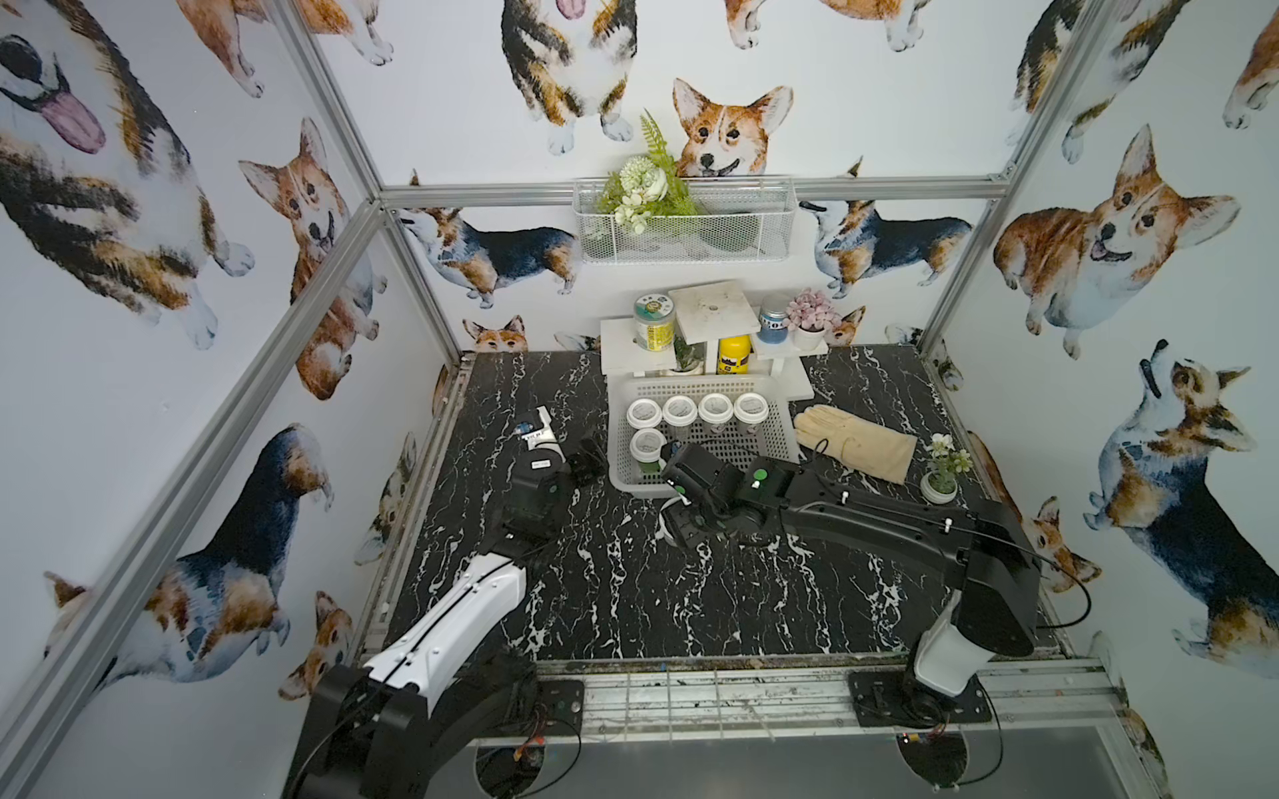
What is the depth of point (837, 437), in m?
1.06
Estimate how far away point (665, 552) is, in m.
0.91
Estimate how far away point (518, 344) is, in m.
1.26
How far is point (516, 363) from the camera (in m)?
1.22
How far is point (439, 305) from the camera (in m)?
1.15
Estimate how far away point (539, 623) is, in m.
0.83
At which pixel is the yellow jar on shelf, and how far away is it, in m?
(734, 354), 1.099 m
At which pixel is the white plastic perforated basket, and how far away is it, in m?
(777, 441), 0.987 m
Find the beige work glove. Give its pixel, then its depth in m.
(843, 433), 1.077 m
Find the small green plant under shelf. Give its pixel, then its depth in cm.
(687, 355), 112.4 cm
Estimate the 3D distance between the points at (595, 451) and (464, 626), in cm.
31.4
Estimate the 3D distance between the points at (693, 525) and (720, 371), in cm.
49.9
